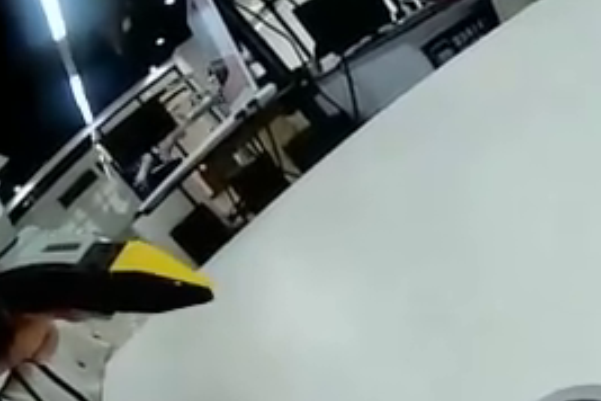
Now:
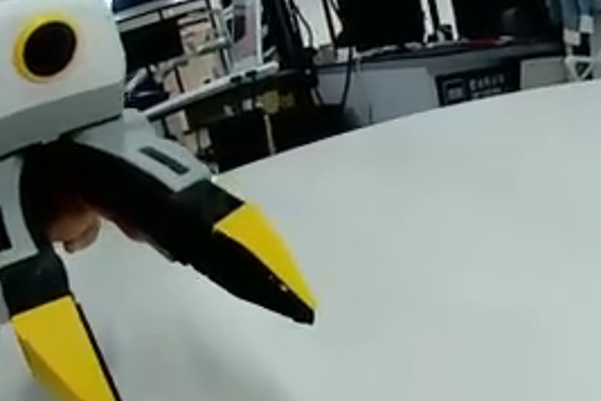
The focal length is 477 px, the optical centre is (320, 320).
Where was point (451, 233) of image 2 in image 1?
[528, 159]
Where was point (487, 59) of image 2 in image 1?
[459, 11]
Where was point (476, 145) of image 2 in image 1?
[500, 78]
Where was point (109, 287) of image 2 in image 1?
[201, 354]
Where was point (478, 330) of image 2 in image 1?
out of view
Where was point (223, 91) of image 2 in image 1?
[234, 131]
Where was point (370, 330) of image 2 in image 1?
[503, 280]
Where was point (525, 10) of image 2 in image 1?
out of view
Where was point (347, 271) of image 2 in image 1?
[446, 236]
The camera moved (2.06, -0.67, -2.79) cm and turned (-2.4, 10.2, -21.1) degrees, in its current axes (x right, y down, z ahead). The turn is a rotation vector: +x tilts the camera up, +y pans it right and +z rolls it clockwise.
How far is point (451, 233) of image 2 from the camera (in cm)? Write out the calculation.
In image 1: (528, 159)
Lens distortion: too large to triangulate
Estimated depth ≈ 29.3 cm
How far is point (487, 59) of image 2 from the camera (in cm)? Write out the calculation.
In image 1: (459, 11)
Lens distortion: too large to triangulate
Estimated depth ≈ 181.7 cm
